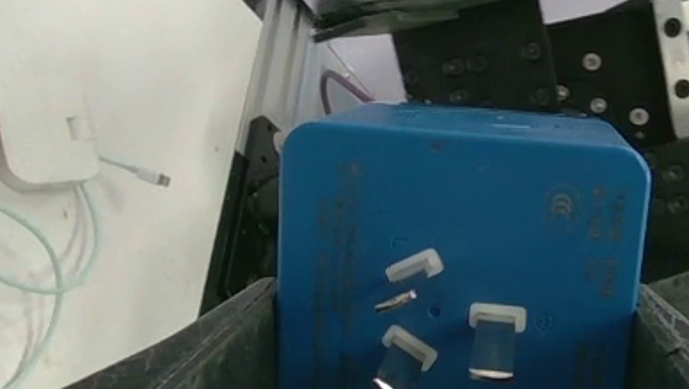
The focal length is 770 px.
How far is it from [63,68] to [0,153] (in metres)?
0.103

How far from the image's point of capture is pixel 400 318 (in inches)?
5.00

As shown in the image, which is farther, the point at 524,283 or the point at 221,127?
the point at 221,127

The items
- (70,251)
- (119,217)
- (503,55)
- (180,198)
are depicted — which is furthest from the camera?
(180,198)

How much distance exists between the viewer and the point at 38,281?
47.8cm

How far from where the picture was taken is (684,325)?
10.8cm

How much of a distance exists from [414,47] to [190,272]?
37.2 cm

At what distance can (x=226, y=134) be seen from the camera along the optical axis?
0.681 m

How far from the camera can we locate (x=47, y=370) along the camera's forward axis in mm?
462

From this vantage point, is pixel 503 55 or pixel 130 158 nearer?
pixel 503 55

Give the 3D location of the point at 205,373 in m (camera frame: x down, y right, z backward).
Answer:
(0.023, -0.017, -0.103)

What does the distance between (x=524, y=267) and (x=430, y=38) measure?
14.2 cm

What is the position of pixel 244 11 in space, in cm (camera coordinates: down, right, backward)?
(-17.8, -9.4, -78.2)

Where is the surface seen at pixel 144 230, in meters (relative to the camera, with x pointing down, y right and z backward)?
(0.025, -0.134, -0.562)

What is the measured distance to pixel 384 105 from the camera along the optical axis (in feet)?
0.537

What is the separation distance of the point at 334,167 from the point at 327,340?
2.9 centimetres

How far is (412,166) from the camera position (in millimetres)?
122

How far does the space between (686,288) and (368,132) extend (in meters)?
0.146

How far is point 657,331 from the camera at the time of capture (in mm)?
107

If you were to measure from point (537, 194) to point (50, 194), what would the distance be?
442mm

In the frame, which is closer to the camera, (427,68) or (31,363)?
(427,68)

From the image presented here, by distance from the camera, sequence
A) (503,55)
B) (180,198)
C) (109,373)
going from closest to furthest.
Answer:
(109,373)
(503,55)
(180,198)

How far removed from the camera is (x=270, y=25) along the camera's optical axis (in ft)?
2.647
